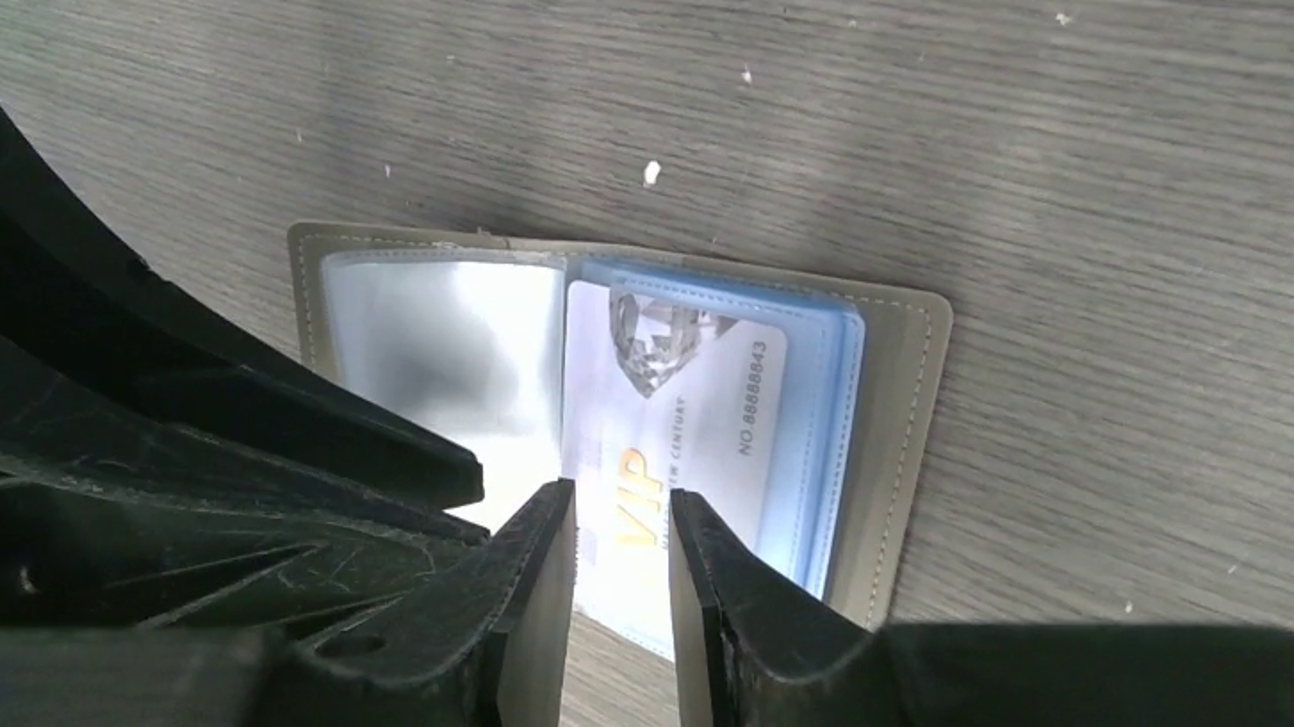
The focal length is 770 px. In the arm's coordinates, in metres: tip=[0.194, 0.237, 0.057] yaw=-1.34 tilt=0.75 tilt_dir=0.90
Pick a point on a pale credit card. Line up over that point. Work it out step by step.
Pale credit card: pixel (671, 367)
Spot straight below the gripper: (679, 458)
Error right in the picture ≈ -0.002 m
Error up in the picture ≈ 0.021 m
Picture right, in the arm's axes = (cos(yaw), sin(yaw)) = (cos(-1.34), sin(-1.34)) = (0.229, -0.973)
Picture up, in the arm's axes = (-sin(yaw), cos(yaw)) = (0.973, 0.229)
Move = error right · picture right + error up · picture up = -0.002 · (0.229, -0.973) + 0.021 · (0.973, 0.229) = (0.020, 0.007) m
Goal = tip + move = (0.194, 0.237) + (0.020, 0.007) = (0.214, 0.244) m
Distance to move = √(0.020² + 0.007²) = 0.021 m
Lined up before moving (within 0.02 m)? 0.021 ≥ 0.02, so no
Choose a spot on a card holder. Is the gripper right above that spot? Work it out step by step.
Card holder: pixel (360, 266)
Spot straight below the gripper: (679, 458)
Error right in the picture ≈ -0.095 m
Error up in the picture ≈ 0.037 m
Picture right, in the arm's axes = (cos(yaw), sin(yaw)) = (cos(-1.34), sin(-1.34)) = (0.229, -0.973)
Picture up, in the arm's axes = (-sin(yaw), cos(yaw)) = (0.973, 0.229)
Move = error right · picture right + error up · picture up = -0.095 · (0.229, -0.973) + 0.037 · (0.973, 0.229) = (0.014, 0.101) m
Goal = tip + move = (0.194, 0.237) + (0.014, 0.101) = (0.208, 0.338) m
Distance to move = √(0.014² + 0.101²) = 0.102 m
Lined up (within 0.02 m)? 0.102 ≥ 0.02, so no
